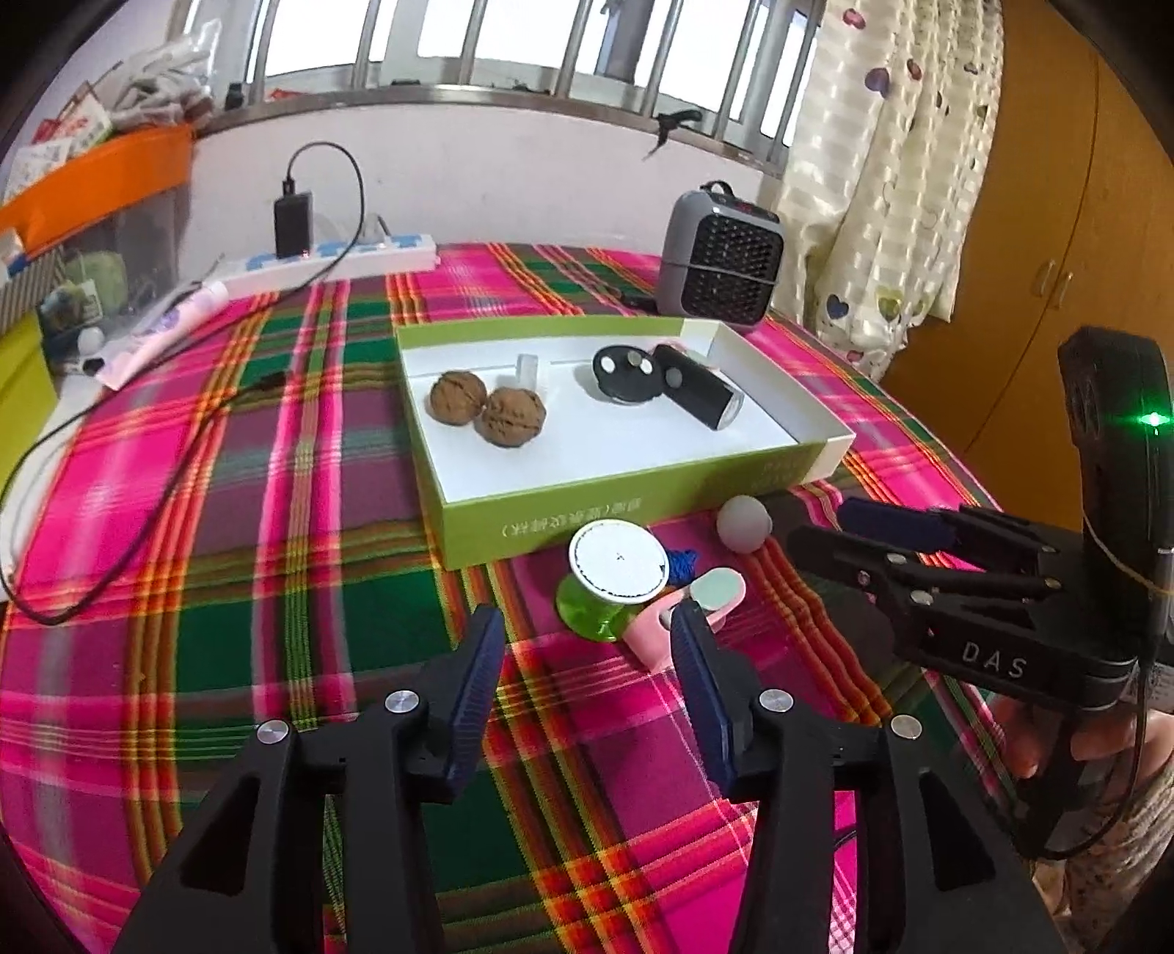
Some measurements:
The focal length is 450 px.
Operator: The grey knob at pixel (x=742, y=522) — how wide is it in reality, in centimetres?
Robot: 2.5cm or so.
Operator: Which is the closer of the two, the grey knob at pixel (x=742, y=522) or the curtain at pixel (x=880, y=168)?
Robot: The grey knob is nearer the lens.
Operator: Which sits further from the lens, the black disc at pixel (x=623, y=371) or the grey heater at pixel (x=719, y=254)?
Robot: It would be the grey heater.
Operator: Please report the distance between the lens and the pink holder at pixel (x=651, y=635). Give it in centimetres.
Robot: About 14.5cm.
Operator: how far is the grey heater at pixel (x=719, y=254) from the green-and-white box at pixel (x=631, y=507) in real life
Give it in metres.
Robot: Estimated: 0.281m.
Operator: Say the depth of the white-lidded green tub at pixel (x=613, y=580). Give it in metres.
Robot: Somewhere near 0.141m.
